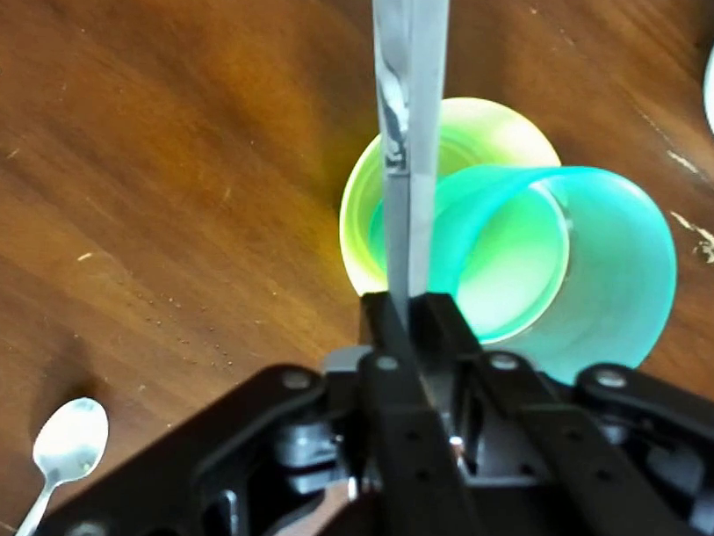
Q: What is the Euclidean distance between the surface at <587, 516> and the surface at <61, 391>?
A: 31.4 cm.
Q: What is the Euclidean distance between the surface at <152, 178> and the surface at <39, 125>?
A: 6.0 cm.
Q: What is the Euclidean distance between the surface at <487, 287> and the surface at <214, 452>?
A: 24.7 cm.
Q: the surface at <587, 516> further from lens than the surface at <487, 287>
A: No.
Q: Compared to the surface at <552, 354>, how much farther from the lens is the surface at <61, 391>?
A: 4.5 cm.
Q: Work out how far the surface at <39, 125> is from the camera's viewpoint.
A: 30.5 cm.
